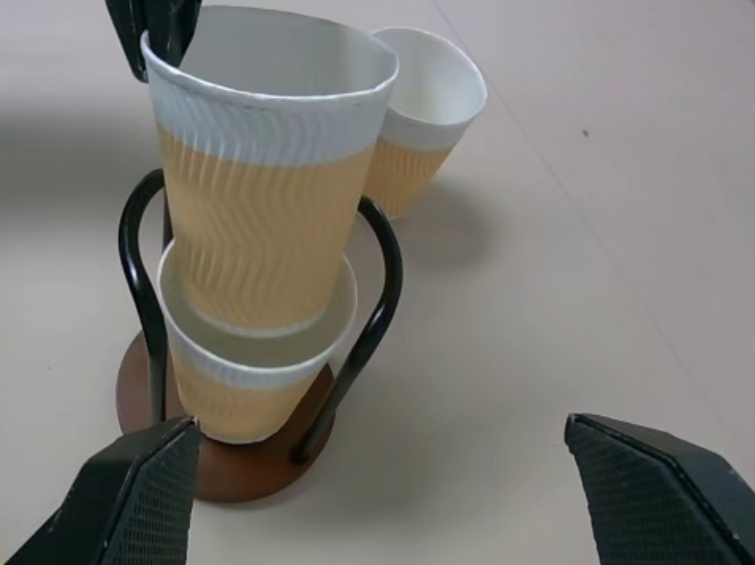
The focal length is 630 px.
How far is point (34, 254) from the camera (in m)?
0.321
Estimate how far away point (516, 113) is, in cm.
46.3
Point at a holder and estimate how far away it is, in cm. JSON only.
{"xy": [250, 472], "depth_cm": 28.6}
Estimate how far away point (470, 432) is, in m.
0.331
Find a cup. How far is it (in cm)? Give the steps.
Position in the image: (440, 94)
Opposite edges: (422, 194), (432, 34)
Apparent size = sqrt((432 - 422)^2 + (194 - 34)^2) = 160 px
Real size ≈ 8.5 cm
Distance = focal length * real size / apparent size = 630 * 8.5 / 160 = 33.5 cm
